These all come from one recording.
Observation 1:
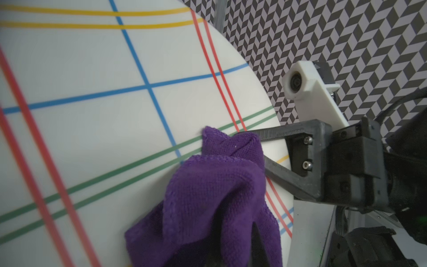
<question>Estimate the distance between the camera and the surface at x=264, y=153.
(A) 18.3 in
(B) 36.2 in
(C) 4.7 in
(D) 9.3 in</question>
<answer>C</answer>
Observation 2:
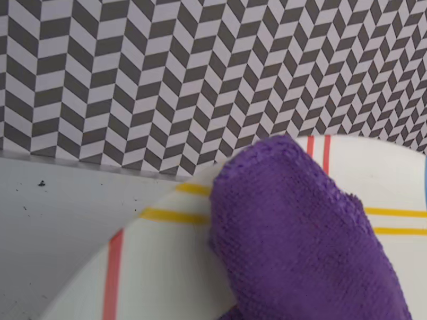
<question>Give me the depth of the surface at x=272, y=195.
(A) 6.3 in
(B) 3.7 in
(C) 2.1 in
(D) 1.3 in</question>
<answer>B</answer>
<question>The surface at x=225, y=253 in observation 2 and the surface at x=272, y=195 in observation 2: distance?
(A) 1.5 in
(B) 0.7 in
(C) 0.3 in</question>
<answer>B</answer>
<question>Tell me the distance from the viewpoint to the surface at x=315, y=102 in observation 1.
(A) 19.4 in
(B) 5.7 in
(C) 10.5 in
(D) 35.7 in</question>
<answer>B</answer>
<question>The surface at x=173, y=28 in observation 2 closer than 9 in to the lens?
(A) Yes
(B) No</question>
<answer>B</answer>
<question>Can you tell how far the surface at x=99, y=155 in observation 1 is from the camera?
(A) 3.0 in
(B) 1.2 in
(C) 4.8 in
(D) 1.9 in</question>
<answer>A</answer>
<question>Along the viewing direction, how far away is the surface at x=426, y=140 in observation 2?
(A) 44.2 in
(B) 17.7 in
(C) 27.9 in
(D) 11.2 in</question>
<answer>C</answer>
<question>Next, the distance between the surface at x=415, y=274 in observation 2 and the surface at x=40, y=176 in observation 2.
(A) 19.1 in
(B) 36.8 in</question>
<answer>A</answer>
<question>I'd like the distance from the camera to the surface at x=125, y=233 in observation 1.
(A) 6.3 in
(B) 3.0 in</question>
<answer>B</answer>
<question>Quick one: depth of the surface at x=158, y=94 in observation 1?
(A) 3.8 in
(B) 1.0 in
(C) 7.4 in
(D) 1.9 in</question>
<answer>A</answer>
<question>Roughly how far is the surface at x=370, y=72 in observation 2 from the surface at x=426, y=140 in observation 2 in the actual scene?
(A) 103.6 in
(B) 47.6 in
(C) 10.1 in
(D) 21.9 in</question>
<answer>C</answer>
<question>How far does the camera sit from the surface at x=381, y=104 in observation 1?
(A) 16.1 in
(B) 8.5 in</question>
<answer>A</answer>
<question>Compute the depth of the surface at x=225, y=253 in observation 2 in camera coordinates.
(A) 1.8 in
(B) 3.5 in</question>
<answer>B</answer>
